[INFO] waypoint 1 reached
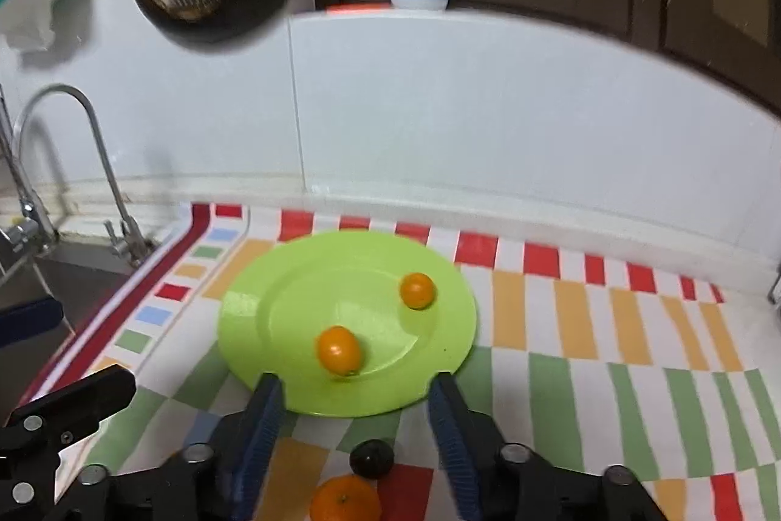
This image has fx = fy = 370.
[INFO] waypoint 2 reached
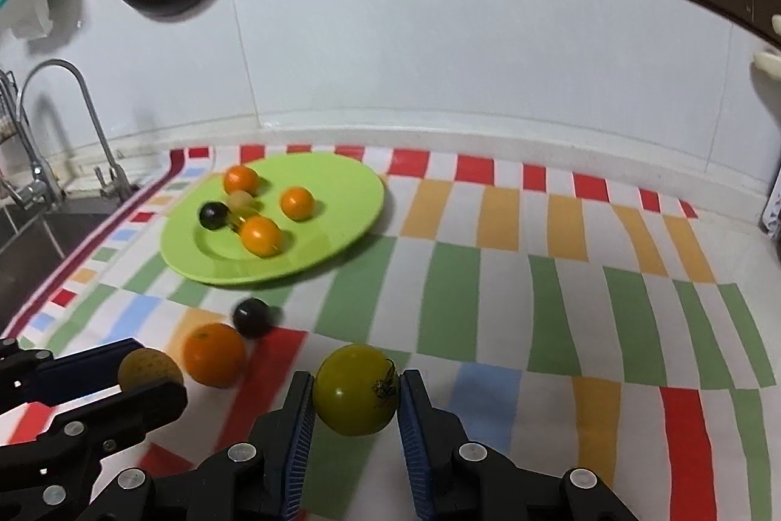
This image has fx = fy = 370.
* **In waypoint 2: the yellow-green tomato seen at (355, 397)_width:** 2.6cm.
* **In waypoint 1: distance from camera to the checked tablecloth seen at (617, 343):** 28.2cm.
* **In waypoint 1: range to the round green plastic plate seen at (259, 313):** 32.0cm.
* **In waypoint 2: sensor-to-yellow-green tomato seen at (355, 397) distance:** 10.4cm.
